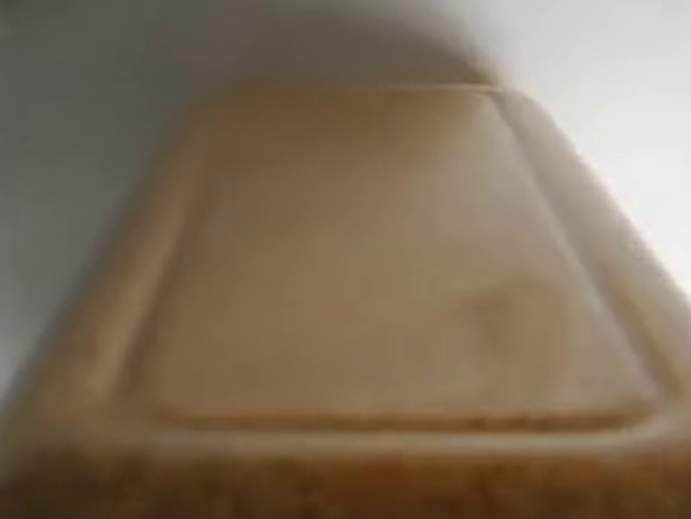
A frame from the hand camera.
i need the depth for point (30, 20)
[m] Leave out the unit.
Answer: 0.187
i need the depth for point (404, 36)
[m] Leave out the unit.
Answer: 0.191
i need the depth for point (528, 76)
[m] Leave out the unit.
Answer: 0.194
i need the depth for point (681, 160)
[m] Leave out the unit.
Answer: 0.200
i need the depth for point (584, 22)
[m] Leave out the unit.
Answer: 0.192
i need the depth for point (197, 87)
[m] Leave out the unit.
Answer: 0.192
